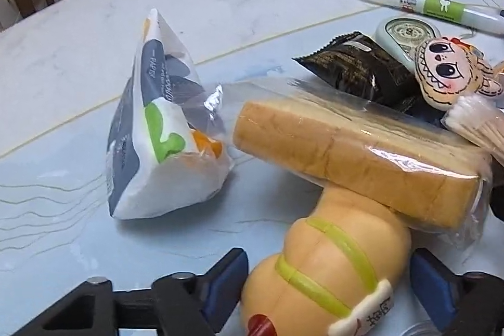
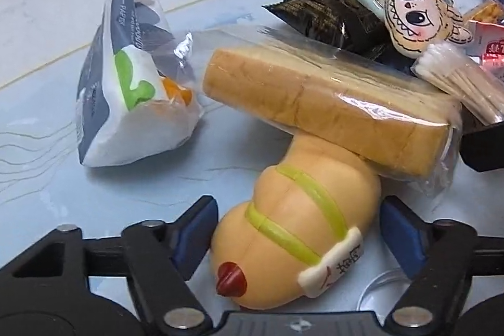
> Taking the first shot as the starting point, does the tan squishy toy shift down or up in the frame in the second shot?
Up.
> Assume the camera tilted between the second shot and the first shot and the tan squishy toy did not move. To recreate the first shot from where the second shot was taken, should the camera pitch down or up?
Up.
